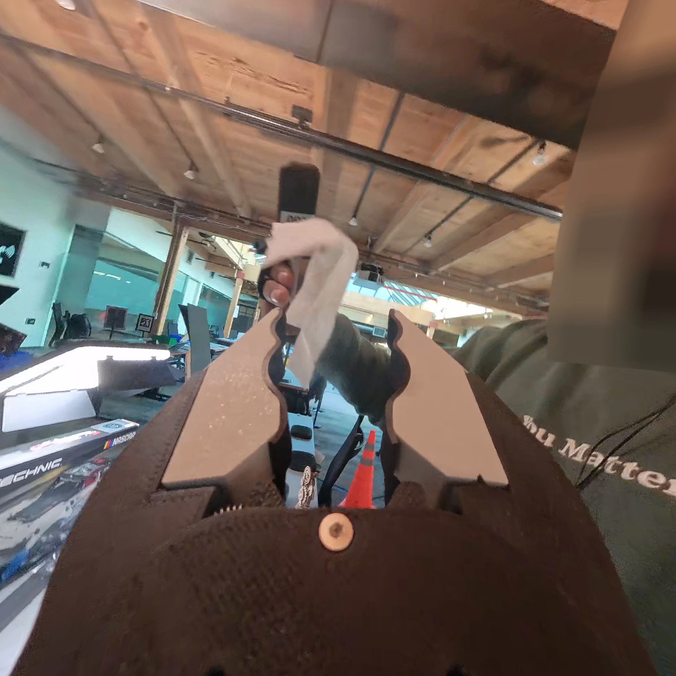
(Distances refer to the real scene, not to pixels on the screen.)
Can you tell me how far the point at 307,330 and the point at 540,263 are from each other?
5.65 meters

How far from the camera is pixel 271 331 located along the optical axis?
11.3 centimetres

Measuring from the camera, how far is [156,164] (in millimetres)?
4244

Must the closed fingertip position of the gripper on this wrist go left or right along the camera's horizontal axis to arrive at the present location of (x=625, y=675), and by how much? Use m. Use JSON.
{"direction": "right", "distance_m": 0.040}

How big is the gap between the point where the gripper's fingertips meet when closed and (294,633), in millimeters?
126

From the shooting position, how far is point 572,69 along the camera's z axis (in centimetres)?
127.7

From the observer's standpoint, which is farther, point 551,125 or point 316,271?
point 551,125

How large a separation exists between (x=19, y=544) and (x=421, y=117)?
3334 mm

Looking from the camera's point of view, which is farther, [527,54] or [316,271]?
[527,54]

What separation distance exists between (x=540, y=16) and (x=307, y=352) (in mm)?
1894

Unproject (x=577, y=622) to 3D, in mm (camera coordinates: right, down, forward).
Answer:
(35, 41, 41)

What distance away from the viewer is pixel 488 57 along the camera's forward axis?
1.17 m

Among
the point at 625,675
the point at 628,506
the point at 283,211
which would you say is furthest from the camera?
the point at 283,211

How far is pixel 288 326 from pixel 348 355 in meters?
0.21

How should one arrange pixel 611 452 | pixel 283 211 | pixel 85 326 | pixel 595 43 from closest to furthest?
pixel 611 452, pixel 283 211, pixel 595 43, pixel 85 326

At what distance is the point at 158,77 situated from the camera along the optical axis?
2.76 metres

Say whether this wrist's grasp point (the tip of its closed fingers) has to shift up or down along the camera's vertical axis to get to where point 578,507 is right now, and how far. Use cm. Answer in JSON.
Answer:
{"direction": "down", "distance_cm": 4.9}

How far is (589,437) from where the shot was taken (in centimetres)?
23.1

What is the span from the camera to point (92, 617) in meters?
0.04

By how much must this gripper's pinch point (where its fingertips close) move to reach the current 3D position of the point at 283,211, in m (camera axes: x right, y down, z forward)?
(-0.062, -0.129, 0.169)

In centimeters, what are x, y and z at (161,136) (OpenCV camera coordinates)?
(-231.9, -264.2, 371.7)

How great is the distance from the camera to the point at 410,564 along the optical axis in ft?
0.15

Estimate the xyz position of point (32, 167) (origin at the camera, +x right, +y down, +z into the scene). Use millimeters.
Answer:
(-4713, -2627, 4376)

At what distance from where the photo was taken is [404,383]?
0.09 m

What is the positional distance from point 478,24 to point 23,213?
20.989ft

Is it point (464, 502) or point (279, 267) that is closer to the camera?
point (464, 502)

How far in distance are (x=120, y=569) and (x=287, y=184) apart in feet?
1.09
